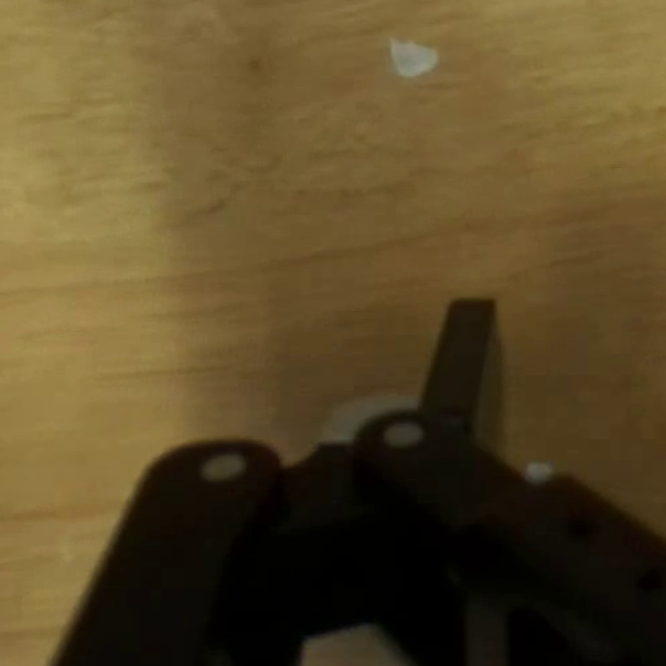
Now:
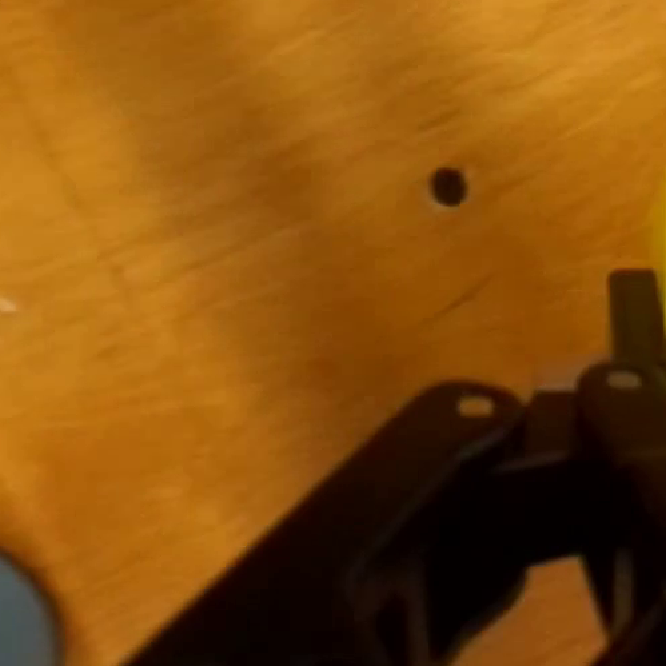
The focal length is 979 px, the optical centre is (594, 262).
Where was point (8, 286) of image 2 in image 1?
out of view
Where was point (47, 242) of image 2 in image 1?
out of view
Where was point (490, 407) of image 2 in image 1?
on the gripper
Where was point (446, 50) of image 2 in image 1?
out of view
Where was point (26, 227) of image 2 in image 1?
out of view
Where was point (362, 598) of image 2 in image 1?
on the gripper
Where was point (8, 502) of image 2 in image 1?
out of view
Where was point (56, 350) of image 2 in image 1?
out of view
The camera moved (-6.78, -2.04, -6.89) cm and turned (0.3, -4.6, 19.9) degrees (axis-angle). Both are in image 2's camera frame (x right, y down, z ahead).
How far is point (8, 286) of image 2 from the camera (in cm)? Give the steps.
Match in image 1: out of view, so can't triangulate
Depth by eye ≈ 23.9 cm
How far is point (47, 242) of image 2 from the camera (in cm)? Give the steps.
Match in image 1: out of view, so can't triangulate
Depth by eye ≈ 23.8 cm
